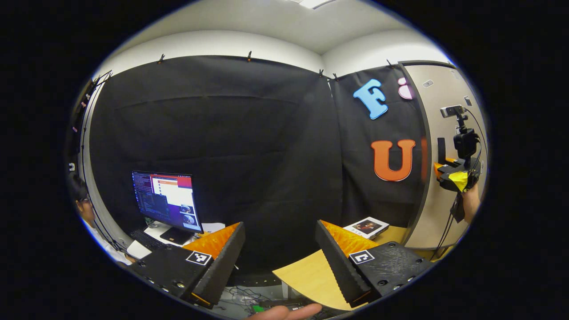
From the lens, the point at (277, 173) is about 82.4 centimetres away.
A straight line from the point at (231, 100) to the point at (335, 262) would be 81.0 centimetres long.
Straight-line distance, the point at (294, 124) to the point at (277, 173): 35.4 centimetres.
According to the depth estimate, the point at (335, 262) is 7.7 centimetres from the camera.
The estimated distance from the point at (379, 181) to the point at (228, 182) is 91.8 centimetres.
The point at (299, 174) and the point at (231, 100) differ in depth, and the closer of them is the point at (231, 100).
